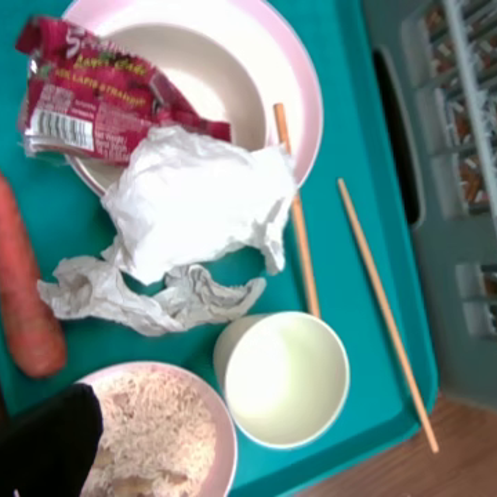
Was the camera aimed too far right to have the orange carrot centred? Yes
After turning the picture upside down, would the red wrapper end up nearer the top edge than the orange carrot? No
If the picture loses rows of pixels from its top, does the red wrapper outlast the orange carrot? No
